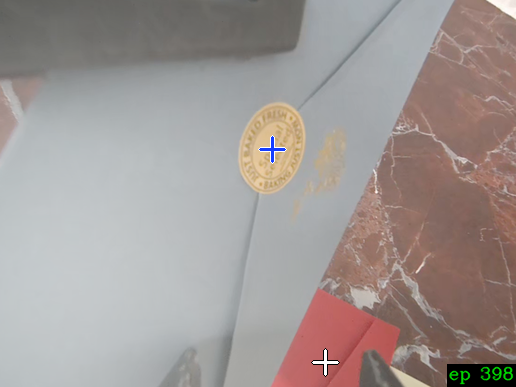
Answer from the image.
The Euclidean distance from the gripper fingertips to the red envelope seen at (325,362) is 124 millimetres.
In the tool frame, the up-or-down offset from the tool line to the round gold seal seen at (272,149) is 55 millimetres up.
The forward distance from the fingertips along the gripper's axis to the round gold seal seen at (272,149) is 24 millimetres.
